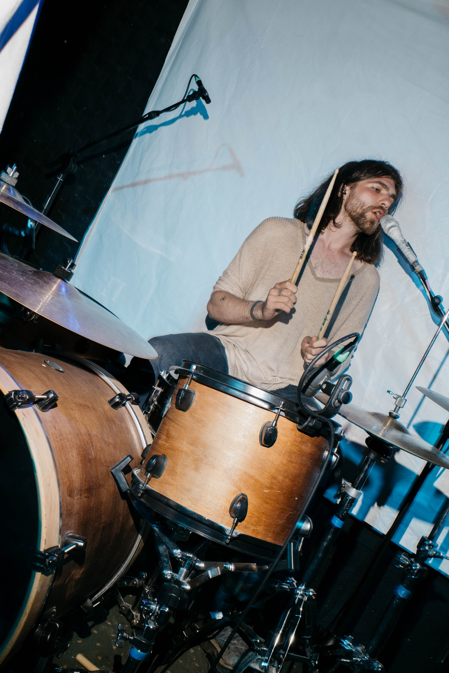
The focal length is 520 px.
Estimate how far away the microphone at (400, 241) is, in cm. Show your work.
Opposite edges: (385, 215), (417, 272)
Actual size parallel to the image plane ≈ 18.6 cm
Size in the image = √((417 − 385)² + (272 − 215)²) = 65 px
Depth = focal length × actual size ÷ size in the image = 520 × 18.6 ÷ 65 = 148.8 cm
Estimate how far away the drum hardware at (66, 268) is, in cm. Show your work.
Opposite edges: (71, 258), (59, 278)
Actual size parallel to the image plane ≈ 4.8 cm
Size in the image = √((71 − 59)² + (278 − 258)²) = 23 px
Depth = focal length × actual size ÷ size in the image = 520 × 4.8 ÷ 23 = 108.5 cm
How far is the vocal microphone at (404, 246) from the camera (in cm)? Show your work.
Opposite edges: (385, 214), (417, 272)
Actual size parallel to the image plane ≈ 18.8 cm
Size in the image = √((417 − 385)² + (272 − 214)²) = 66 px
Depth = focal length × actual size ÷ size in the image = 520 × 18.8 ÷ 66 = 148.1 cm
